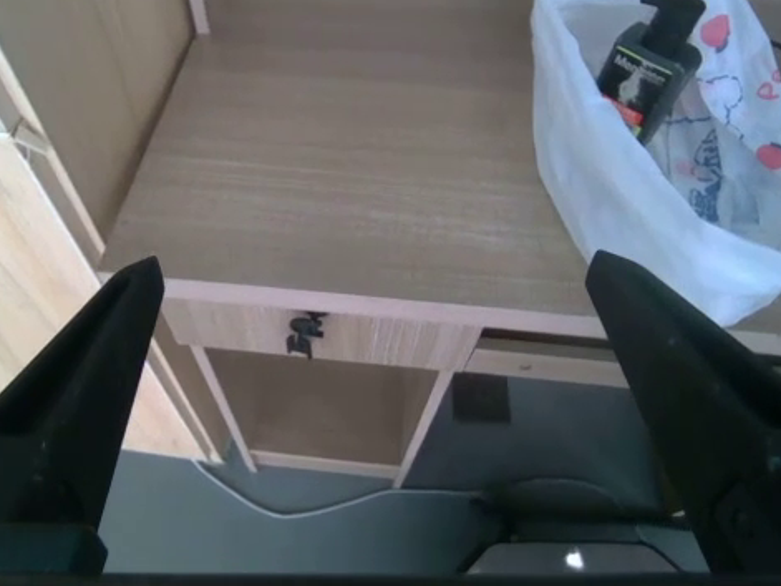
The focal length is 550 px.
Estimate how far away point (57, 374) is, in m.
0.09
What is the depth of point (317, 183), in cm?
49.4
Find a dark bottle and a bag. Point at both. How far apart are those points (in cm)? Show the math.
Dark bottle: pixel (650, 65), depth ≈ 44.6 cm
Bag: pixel (755, 201), depth ≈ 45.7 cm
Gap in the image plane ≈ 14.4 cm
Depth gap = 45.7 − 44.6 = 1.1 cm
Straight-line distance = √(gap in the image plane² + depth gap²) = √(14.4² + 1.1²) = 14.4 cm
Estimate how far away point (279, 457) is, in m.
0.99
